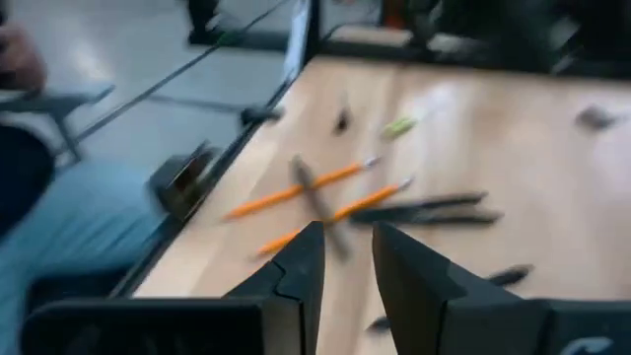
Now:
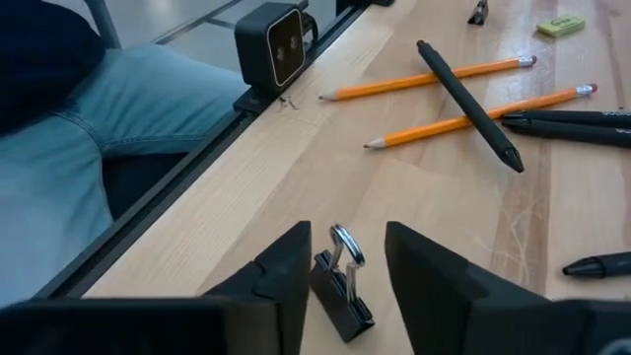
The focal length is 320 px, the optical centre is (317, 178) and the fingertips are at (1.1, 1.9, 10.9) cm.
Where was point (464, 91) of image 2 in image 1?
[323, 196]
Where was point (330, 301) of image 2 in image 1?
out of view
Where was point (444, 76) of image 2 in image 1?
[309, 186]
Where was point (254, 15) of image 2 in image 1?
[162, 172]
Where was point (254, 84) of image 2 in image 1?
[168, 216]
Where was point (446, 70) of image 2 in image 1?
[311, 180]
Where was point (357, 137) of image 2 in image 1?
[246, 248]
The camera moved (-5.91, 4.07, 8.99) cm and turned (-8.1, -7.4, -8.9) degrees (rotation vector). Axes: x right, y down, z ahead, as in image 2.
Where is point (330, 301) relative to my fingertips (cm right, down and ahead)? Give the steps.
Match in image 1: out of view, so can't triangulate
Depth by eye: about 13.3 cm
Right of the camera = (x - centre x) * depth / focal length = (330 - 317) * 13.3 / 320 = 0.5 cm
Down from the camera = (y - centre y) * depth / focal length = (301 - 178) * 13.3 / 320 = 5.1 cm
Offset = (right, down, depth) - fingertips = (0.5, 5.1, 13.3) - (1.1, 1.9, 10.9) = (-0.6, 3.2, 2.4) cm
Between the fingers? no
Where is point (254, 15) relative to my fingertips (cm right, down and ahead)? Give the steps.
Match in image 1: (162, 172)
Lens distortion: small
Without the rotation = (162, 172) rotated by (8.1, 7.4, 8.9) degrees = (214, 108)
Shift in y = 108 - 15 = 93 px
Pixels from centre = 108 - 178 = -70 px
Depth = (focal length * move down - pixels from centre * move ahead) / shift = (320 * 4.07 - (-70) * 8.99) / 93 = (1302.4 - (-629.3)) / 93 = 1931.7 / 93 = 20.8 cm
Right of the camera = (x - centre x) * depth / focal length = (254 - 317) * 20.8 / 320 = -4.1 cm
Down from the camera = (y - centre y) * depth / focal length = (15 - 178) * 20.8 / 320 = -10.6 cm
Offset = (right, down, depth) - fingertips = (-4.1, -10.6, 20.8) - (1.1, 1.9, 10.9) = (-5.2, -12.5, 9.9) cm
Between the fingers? no
